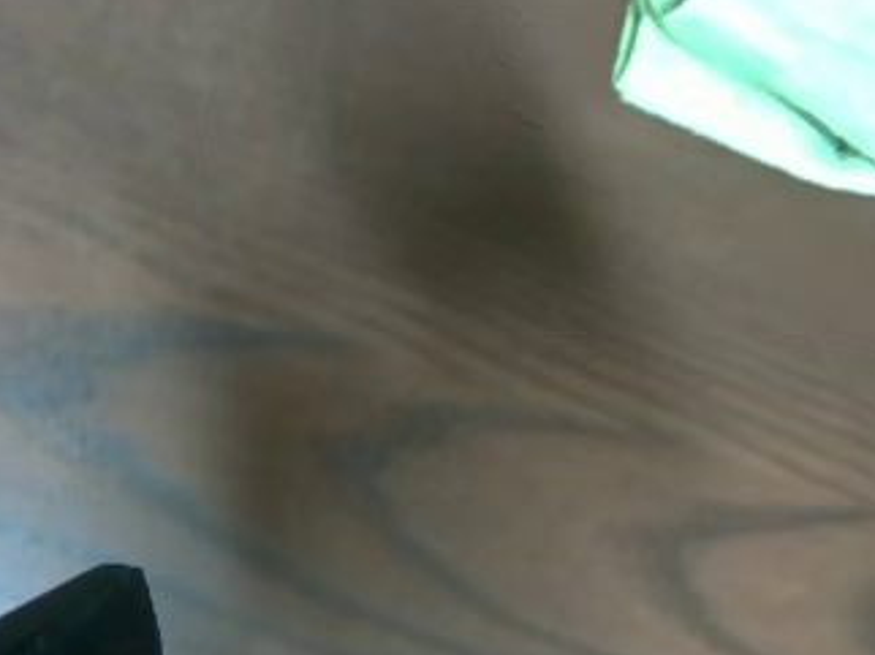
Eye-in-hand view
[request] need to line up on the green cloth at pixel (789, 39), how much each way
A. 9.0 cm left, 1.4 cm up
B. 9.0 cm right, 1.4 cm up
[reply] B
